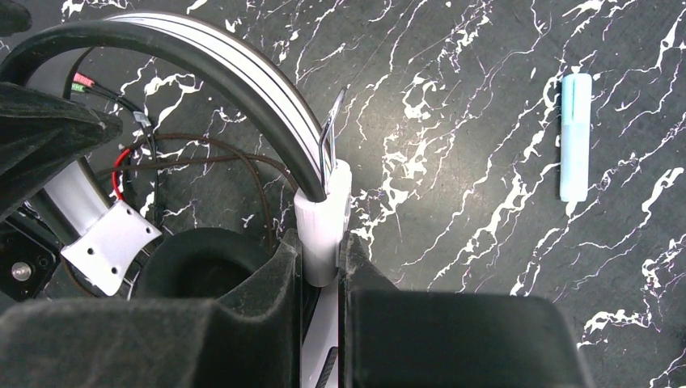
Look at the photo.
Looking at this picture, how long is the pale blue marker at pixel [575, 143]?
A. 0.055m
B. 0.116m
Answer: B. 0.116m
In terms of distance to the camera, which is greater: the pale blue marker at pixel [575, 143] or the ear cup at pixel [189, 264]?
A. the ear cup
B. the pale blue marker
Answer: B. the pale blue marker
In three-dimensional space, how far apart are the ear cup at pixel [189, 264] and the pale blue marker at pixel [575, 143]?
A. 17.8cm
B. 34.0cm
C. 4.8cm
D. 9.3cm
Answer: B. 34.0cm
